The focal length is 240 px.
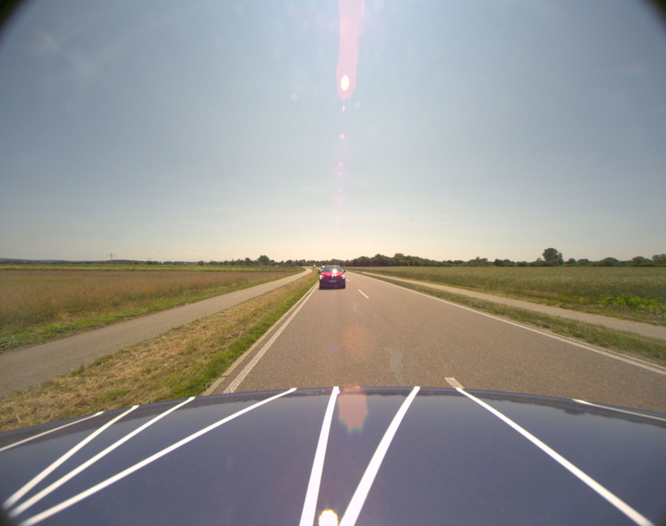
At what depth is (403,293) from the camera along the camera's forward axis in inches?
524

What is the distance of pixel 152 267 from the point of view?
6926 cm

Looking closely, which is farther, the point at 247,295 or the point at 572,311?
the point at 247,295

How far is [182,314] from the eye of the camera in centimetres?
1043

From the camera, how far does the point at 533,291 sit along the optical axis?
613 inches

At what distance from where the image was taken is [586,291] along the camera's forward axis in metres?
13.6

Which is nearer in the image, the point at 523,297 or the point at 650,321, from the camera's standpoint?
the point at 650,321

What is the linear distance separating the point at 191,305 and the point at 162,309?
1.60 meters

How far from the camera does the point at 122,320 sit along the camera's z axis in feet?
29.4

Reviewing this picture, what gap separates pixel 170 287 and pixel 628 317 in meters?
22.0

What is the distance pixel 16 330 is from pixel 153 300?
17.1 feet

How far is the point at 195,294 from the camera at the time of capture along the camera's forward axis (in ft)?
51.2

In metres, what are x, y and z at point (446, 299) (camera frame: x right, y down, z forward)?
(5.07, 1.65, 10.59)

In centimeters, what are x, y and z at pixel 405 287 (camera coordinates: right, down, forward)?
(496, 170, 1633)

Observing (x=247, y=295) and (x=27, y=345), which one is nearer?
(x=27, y=345)

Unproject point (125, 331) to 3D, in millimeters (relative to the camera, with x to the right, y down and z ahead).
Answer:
(-6682, 2221, 7803)

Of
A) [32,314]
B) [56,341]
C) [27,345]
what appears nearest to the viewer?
[27,345]

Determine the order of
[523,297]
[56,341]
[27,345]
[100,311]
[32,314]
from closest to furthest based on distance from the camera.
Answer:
[27,345], [56,341], [32,314], [100,311], [523,297]

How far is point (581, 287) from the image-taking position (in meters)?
13.8

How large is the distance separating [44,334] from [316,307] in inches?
316

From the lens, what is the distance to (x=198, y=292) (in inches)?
631

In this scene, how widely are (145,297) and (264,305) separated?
6719 mm

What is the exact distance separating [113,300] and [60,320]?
257 cm
